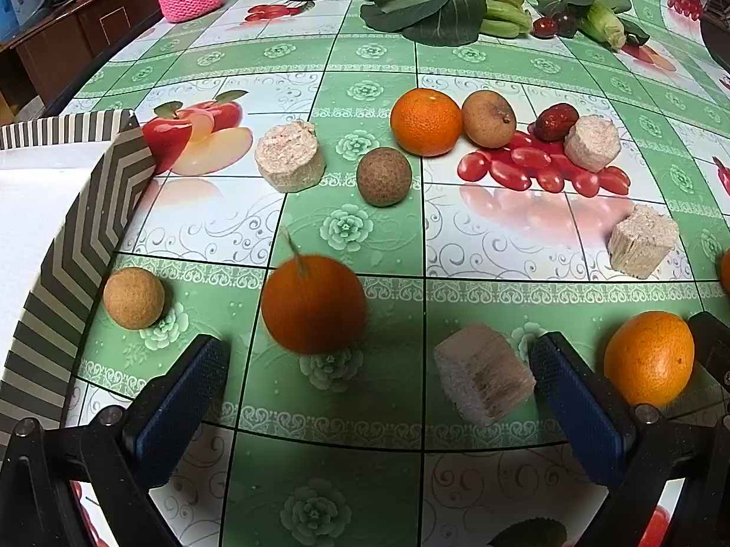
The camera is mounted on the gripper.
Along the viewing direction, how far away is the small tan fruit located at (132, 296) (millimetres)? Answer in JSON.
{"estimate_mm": 103}
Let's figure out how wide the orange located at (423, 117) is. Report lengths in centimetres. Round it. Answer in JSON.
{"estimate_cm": 3}
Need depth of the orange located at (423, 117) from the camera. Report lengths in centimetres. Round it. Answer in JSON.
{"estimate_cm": 15}
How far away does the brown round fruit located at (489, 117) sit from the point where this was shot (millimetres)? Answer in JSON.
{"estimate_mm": 150}
